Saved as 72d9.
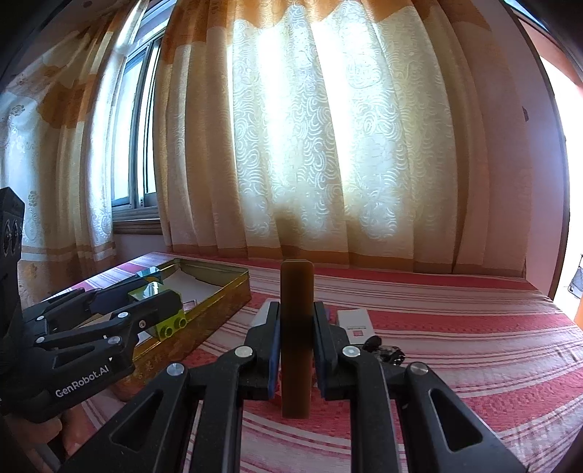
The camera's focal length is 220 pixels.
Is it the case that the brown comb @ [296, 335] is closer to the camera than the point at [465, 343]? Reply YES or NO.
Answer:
YES.
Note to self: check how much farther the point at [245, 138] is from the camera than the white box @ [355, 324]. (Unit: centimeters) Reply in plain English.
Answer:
19.8 cm more distance.
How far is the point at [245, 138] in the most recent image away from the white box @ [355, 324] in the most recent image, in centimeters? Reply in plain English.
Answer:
Roughly 43.6 cm.
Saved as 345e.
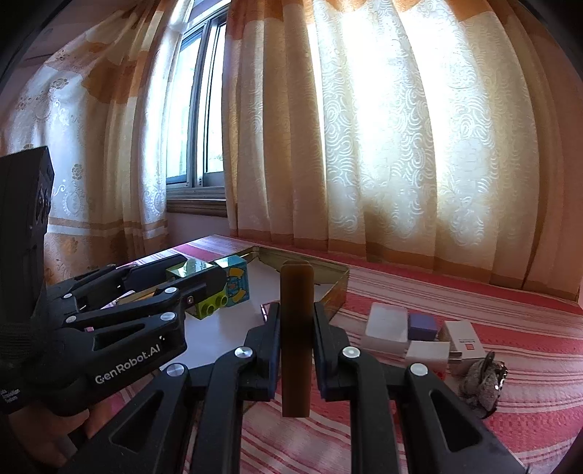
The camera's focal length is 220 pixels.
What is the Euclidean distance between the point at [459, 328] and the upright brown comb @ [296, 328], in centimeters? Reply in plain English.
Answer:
Roughly 23.9 cm in a straight line.
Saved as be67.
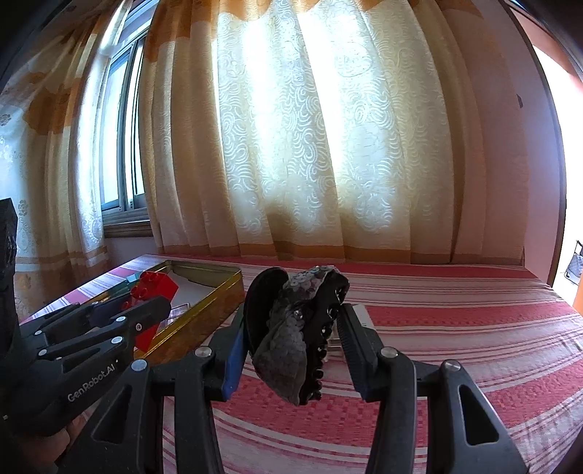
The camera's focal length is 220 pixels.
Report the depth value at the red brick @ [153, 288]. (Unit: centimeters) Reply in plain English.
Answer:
Close to 14.5 cm.
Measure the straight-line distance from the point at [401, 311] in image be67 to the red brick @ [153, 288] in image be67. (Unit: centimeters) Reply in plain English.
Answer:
My estimate is 30.9 cm.
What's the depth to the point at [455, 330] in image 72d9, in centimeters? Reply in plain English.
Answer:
I'd say 24.6 cm.
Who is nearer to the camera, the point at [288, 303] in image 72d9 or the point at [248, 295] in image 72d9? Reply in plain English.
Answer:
The point at [288, 303] in image 72d9, I think.
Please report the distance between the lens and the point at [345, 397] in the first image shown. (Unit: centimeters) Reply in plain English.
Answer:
I'd estimate 6.3 cm.
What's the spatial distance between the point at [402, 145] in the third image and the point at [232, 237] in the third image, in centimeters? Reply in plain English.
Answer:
~45.0 cm
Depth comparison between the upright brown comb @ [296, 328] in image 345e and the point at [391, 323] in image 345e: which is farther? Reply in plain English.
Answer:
Probably the point at [391, 323] in image 345e.
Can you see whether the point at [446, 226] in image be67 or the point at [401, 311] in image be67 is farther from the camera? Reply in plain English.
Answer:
Probably the point at [446, 226] in image be67.
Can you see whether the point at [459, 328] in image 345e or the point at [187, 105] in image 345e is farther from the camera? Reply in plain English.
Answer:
The point at [187, 105] in image 345e, I'd say.
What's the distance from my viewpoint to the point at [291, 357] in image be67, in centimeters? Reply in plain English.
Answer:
8.7 cm, roughly.
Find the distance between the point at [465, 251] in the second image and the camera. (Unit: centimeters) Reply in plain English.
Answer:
Roughly 37.2 cm from the viewpoint.
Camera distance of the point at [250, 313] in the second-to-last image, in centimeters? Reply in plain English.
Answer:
Its depth is about 29.0 cm.
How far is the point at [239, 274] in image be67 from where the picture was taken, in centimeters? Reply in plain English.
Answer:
Approximately 33.9 cm.
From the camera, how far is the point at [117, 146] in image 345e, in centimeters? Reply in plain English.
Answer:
The point at [117, 146] in image 345e sits about 76.4 cm away.
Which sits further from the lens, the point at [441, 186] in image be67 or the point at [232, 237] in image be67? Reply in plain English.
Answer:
Looks like the point at [232, 237] in image be67.
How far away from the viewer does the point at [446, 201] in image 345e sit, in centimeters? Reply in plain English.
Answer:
37.7 cm, roughly.
